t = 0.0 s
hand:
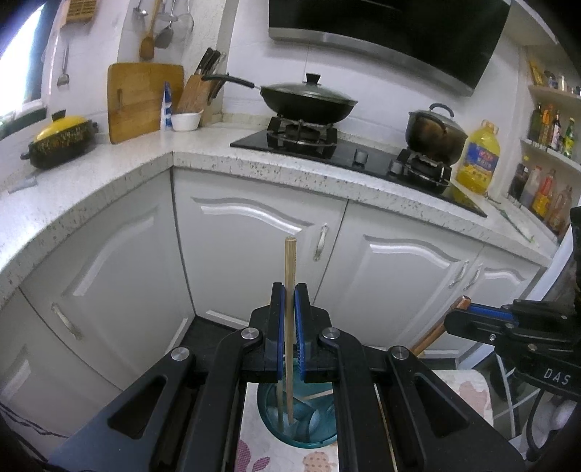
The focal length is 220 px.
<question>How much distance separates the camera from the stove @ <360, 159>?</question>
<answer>51.9 centimeters</answer>
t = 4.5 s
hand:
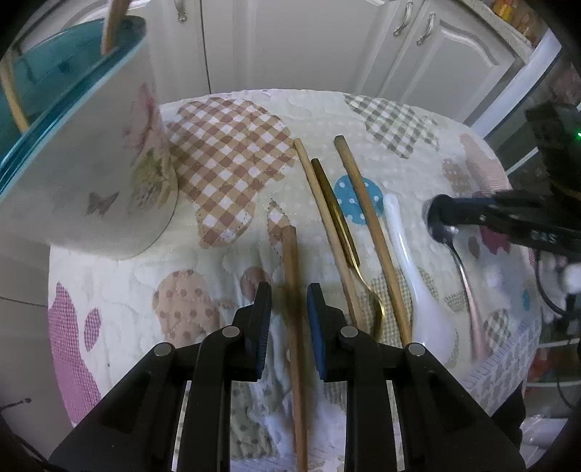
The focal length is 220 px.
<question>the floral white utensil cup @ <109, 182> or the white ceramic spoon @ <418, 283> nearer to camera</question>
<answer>the floral white utensil cup</answer>
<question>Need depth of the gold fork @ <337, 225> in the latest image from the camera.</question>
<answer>14.9 centimeters</answer>
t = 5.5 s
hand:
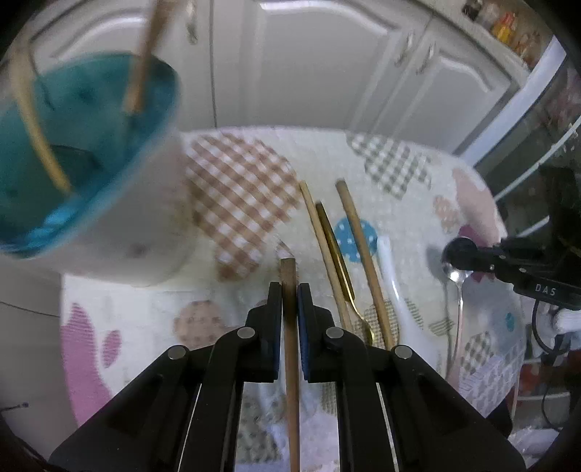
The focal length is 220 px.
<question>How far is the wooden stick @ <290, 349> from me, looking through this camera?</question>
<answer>11.9 centimeters</answer>
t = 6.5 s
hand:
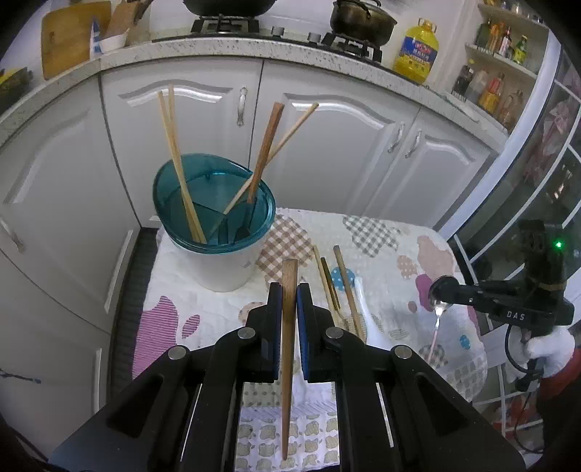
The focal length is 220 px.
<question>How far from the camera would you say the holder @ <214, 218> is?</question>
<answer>24.3 centimeters</answer>
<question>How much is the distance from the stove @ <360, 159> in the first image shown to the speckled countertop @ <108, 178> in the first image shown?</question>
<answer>56.7 centimeters</answer>
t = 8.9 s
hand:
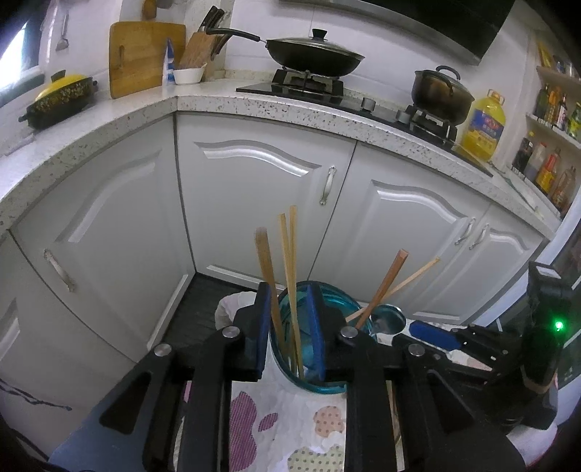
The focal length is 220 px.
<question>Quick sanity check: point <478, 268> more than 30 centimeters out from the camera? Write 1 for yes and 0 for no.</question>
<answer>1</answer>
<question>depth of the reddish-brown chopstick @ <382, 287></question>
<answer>21.8 centimeters</answer>
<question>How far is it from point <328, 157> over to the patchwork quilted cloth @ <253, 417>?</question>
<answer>51.1 centimeters</answer>
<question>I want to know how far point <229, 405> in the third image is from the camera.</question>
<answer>4.5 centimeters</answer>
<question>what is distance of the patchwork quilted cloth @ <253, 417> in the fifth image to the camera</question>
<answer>22.5 centimeters</answer>
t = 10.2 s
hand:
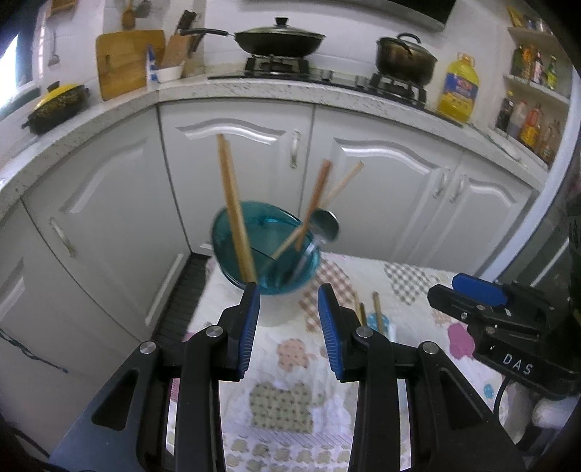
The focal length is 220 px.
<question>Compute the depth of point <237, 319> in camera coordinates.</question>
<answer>8.8 centimeters</answer>
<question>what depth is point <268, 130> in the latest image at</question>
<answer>53.5 centimeters</answer>
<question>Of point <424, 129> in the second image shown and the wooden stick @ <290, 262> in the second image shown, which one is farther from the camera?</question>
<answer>point <424, 129> in the second image shown</answer>
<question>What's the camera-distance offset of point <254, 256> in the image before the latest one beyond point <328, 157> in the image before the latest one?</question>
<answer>27.8 centimeters</answer>
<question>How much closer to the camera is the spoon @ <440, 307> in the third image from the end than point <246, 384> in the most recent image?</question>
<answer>4.0 centimeters</answer>
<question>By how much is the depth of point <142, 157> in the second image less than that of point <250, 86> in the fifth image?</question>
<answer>42.4 centimeters</answer>
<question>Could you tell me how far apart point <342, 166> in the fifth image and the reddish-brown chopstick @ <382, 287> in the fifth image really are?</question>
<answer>34.6 centimeters</answer>
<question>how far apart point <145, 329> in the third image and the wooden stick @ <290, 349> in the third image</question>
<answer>10.8 centimeters</answer>
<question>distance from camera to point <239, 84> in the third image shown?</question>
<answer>40.6 centimeters</answer>
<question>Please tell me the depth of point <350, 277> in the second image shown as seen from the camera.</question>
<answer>13.9 centimeters</answer>
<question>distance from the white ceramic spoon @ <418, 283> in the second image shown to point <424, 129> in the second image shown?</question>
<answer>18.3 centimeters</answer>
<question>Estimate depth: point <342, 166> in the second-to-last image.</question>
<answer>48.8 centimeters</answer>
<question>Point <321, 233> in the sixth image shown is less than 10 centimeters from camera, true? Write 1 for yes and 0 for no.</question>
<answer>0</answer>
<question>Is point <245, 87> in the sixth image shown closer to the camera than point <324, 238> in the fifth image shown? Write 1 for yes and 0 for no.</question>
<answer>1</answer>
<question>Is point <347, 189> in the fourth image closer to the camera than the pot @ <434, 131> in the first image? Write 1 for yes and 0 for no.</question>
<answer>0</answer>
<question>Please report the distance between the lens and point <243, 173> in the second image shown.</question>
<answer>15.6 centimeters</answer>
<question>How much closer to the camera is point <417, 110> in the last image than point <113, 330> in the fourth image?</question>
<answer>10.8 centimeters</answer>
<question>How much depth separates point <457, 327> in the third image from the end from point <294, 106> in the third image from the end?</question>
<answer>19.5 centimeters</answer>
